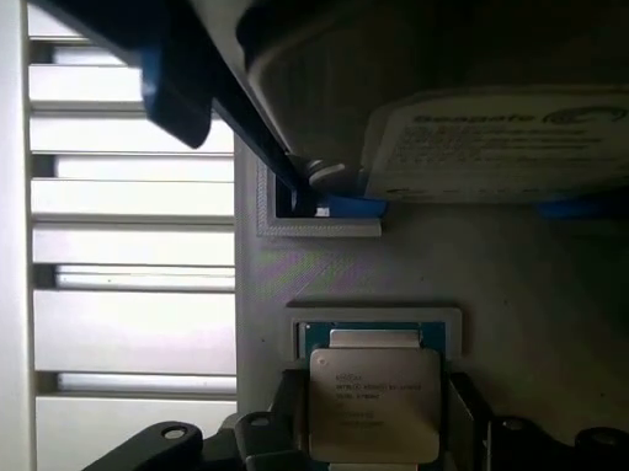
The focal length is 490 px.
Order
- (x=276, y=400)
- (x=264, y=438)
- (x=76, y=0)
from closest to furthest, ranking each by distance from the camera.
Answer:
(x=76, y=0), (x=264, y=438), (x=276, y=400)

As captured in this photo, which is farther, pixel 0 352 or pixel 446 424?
pixel 0 352

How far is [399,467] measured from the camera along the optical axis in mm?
143

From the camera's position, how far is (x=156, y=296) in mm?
176

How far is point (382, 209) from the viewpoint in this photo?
0.157m

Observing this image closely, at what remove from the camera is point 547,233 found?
15.9 centimetres

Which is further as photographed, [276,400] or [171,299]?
[171,299]

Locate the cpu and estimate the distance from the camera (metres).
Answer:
[374,407], 0.139 metres

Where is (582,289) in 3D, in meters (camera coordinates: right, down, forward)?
(0.090, 0.018, 0.158)

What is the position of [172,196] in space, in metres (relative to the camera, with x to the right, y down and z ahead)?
(-0.050, -0.014, 0.175)

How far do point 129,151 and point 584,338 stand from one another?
0.558ft

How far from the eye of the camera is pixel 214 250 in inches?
6.83

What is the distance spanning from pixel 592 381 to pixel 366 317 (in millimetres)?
81

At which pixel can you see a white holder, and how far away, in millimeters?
(372, 315), 154 millimeters

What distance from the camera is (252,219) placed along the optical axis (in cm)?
16.5

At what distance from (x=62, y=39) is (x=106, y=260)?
0.080 m

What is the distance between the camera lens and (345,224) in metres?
0.127

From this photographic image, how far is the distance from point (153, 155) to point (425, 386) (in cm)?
12.1

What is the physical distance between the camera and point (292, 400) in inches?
4.80
